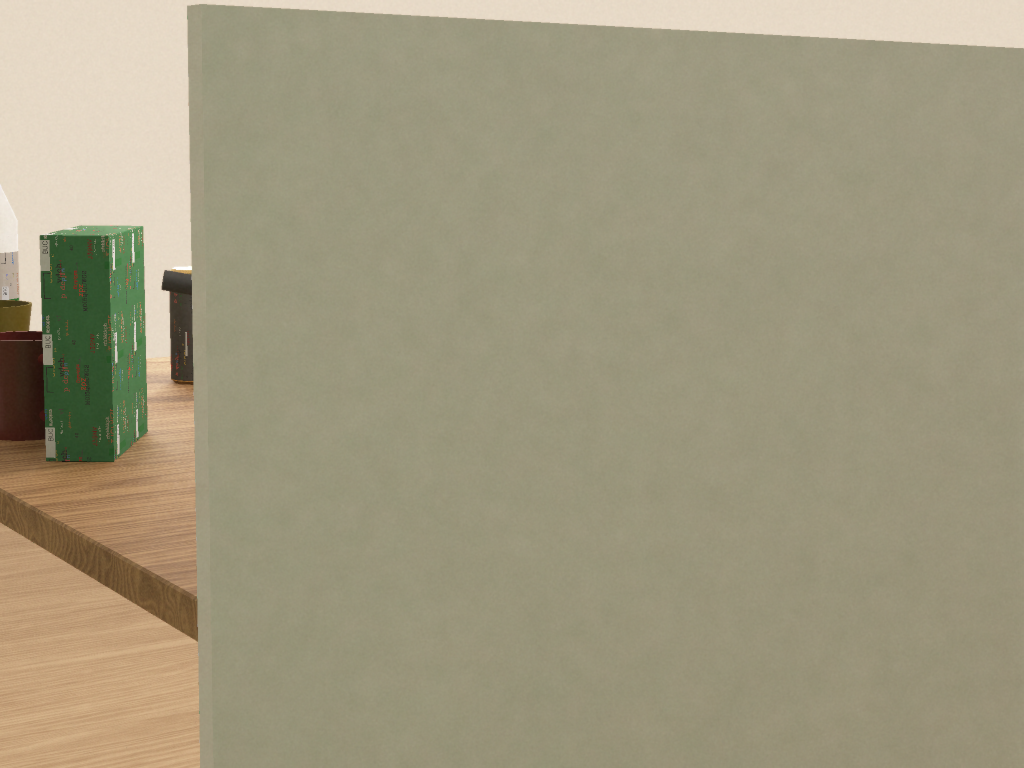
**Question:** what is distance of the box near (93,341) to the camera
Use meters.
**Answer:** About 1.51 m

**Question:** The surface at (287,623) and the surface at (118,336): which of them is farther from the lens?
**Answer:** The surface at (118,336)

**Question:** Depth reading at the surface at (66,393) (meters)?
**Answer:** About 1.51 m

